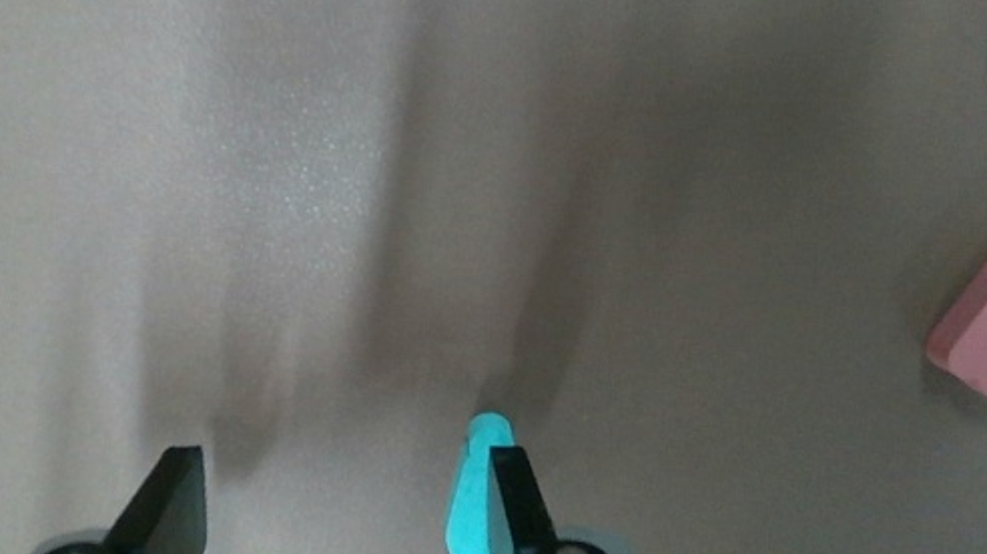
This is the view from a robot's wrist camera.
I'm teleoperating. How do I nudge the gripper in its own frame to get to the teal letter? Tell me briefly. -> Approximately 26 mm to the right, 3 mm down and 2 mm back.
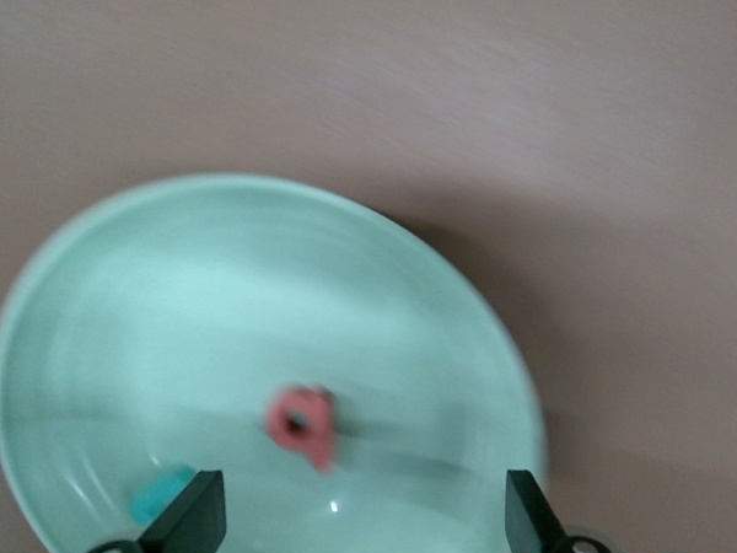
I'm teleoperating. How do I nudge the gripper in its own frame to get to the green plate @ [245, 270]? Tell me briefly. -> Approximately 45 mm to the left, 72 mm up and 15 mm forward.
